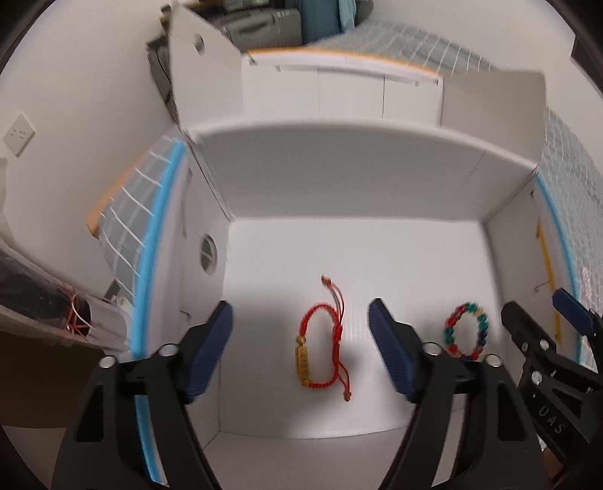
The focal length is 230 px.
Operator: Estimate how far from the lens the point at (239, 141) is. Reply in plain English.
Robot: In this image, the depth of the point at (239, 141) is roughly 148 millimeters.
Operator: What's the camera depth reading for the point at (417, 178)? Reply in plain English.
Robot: The point at (417, 178) is at a depth of 181 millimeters.
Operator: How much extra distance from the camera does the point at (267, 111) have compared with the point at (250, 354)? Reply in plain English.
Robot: The point at (267, 111) is farther from the camera than the point at (250, 354) by 127 millimeters.
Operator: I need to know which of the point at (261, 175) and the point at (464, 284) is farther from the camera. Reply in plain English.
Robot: Out of the point at (261, 175) and the point at (464, 284), the one further from the camera is the point at (464, 284).
